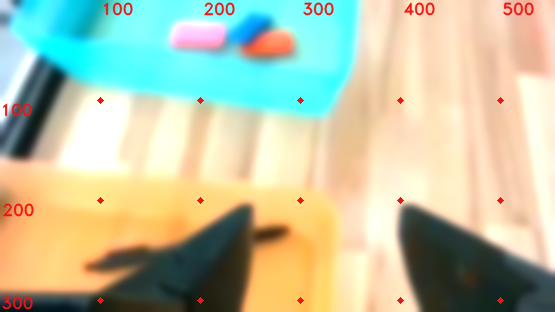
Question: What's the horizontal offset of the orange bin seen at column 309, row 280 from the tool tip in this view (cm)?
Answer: 0.4 cm to the left

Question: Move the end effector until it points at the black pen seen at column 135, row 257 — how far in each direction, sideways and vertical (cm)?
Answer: 12.9 cm to the left, then 9.9 cm down

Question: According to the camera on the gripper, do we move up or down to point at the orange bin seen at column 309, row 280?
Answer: down

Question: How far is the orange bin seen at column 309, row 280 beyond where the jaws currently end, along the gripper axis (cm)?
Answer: 11.5 cm

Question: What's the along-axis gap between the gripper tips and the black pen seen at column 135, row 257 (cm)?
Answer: 12.2 cm

